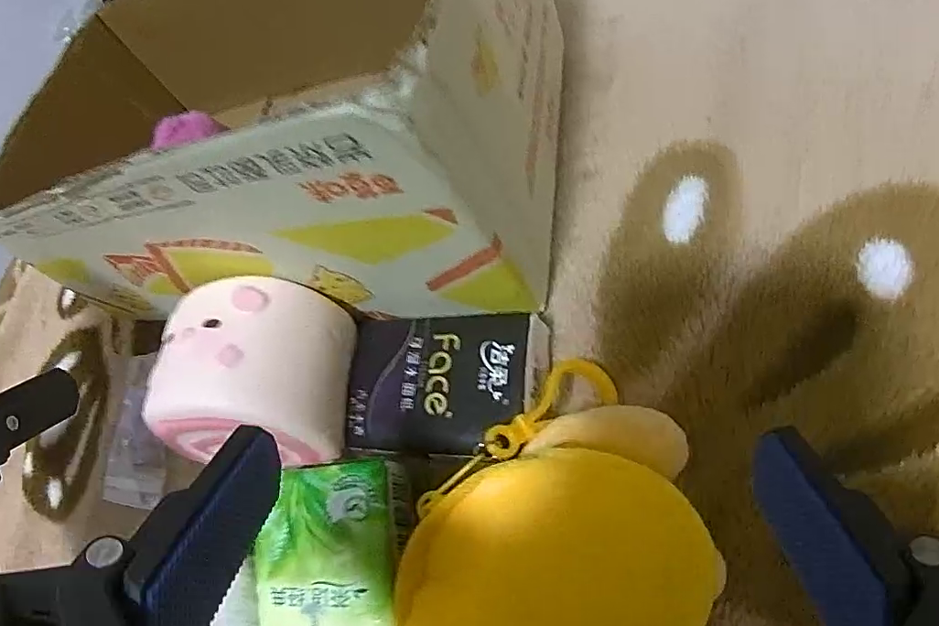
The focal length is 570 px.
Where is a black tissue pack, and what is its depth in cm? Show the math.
Location: (442, 394)
Opposite edges: (437, 318), (437, 454)
Span in the image = 454 − 318 = 136 px
Real span ≈ 4.3 cm
Depth = focal length × real span ÷ span in the image = 570 × 4.3 ÷ 136 = 18.0 cm
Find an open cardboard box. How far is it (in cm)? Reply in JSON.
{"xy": [300, 202], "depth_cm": 13.3}
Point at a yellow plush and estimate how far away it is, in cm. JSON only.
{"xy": [566, 587], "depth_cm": 11.3}
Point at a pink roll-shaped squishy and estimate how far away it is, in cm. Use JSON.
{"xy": [254, 385], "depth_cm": 15.0}
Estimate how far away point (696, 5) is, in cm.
24.4
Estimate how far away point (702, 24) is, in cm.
23.6
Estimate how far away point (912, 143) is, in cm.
17.4
